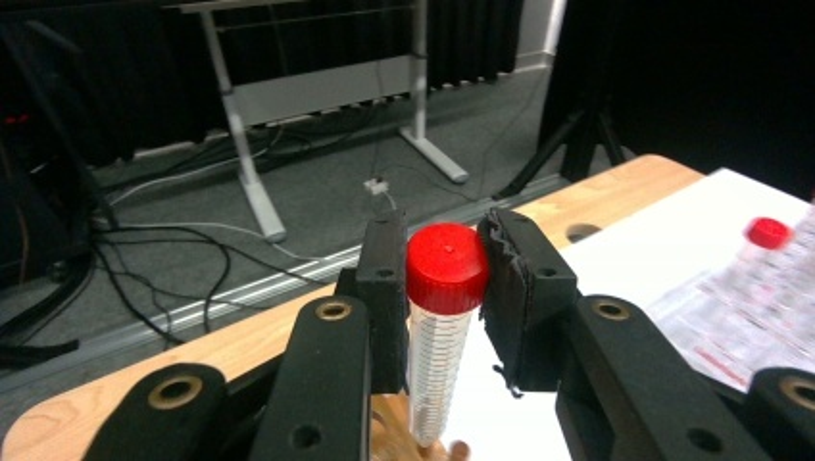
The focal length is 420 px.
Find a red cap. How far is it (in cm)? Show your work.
Position in the image: (448, 269)
Opposite edges: (447, 223), (447, 314)
Size in pixels = 314 - 223 = 91 px
Physical size ≈ 2.1 cm
Depth = focal length · physical size / size in pixels = 420 · 2.1 / 91 = 9.7 cm
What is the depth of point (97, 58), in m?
1.556
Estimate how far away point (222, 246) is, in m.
1.376
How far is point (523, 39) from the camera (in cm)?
254.5
